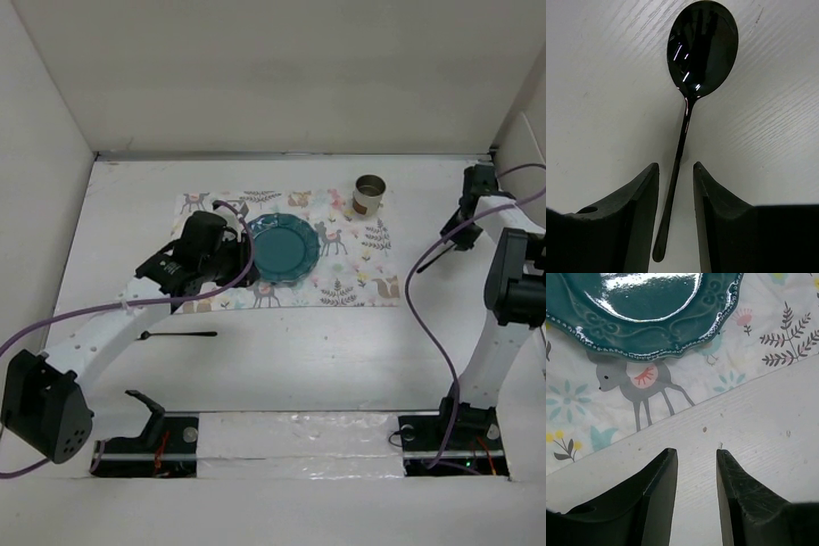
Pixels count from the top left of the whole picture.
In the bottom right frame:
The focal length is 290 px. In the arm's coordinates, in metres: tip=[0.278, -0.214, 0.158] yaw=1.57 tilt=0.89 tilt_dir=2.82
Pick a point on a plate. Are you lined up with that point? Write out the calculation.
Plate: at (637, 291)
Where the gripper would land if lowered vertically: (645, 431)
Offset right in the picture ≈ -0.008 m
Offset up in the picture ≈ 0.129 m
Picture right, in the arm's axes = (cos(yaw), sin(yaw)) = (cos(1.57), sin(1.57)) = (0.001, 1.000)
Picture up, in the arm's axes = (-sin(yaw), cos(yaw)) = (-1.000, 0.001)
Move = offset right × picture right + offset up × picture up = -0.008 × (0.001, 1.000) + 0.129 × (-1.000, 0.001) = (-0.129, -0.008) m
Target = tip + move = (0.278, -0.214) + (-0.129, -0.008) = (0.149, -0.222) m
Length of the move = √((-0.129)² + (-0.008)²) = 0.129 m
Lined up (within 0.02 m)? 0.129 ≥ 0.02, so no
